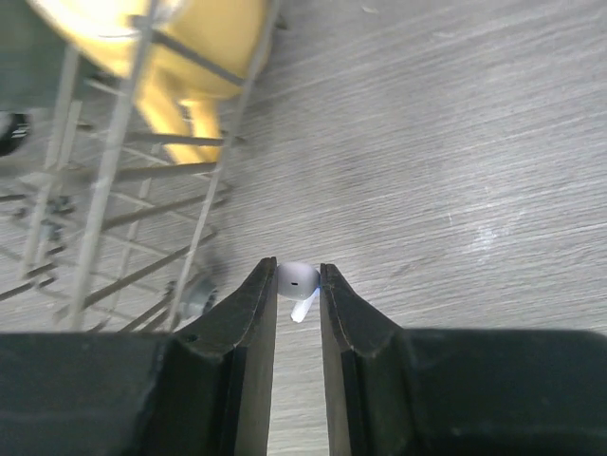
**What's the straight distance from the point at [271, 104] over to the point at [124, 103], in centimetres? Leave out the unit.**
16.0

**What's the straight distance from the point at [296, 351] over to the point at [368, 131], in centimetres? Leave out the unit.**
17.2

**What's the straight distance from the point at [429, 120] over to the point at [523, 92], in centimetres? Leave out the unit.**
5.6

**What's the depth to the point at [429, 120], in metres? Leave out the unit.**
0.235

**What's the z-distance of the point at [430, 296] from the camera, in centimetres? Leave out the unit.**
25.9

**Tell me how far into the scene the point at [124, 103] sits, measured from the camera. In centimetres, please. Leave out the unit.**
10.0

